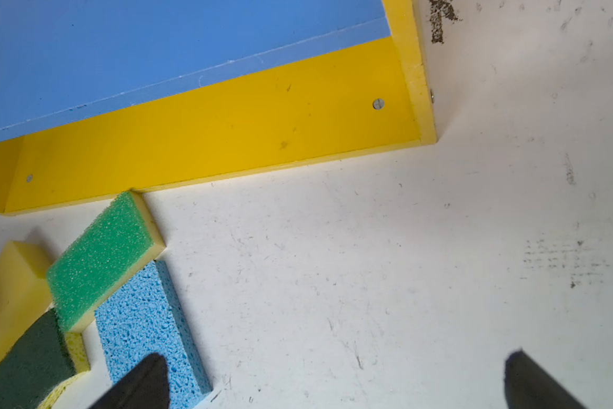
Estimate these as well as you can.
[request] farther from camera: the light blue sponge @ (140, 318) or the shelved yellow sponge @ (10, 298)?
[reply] shelved yellow sponge
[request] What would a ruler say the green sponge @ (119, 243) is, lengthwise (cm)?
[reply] 12.6
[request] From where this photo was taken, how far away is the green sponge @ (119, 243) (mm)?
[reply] 336
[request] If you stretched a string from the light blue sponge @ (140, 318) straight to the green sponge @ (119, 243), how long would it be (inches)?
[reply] 2.8
